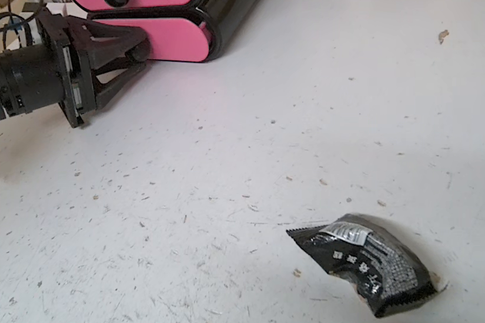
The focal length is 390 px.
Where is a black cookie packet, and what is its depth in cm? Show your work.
Location: (358, 252)
Opposite edges: (346, 279), (389, 232)
Apparent size = √((389 − 346)² + (279 − 232)²) = 64 px
Actual size ≈ 3.5 cm
Depth = focal length × actual size ÷ apparent size = 390 × 3.5 ÷ 64 = 21.3 cm
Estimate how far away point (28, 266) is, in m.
0.34
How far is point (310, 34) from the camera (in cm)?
42.6
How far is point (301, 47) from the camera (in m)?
0.42
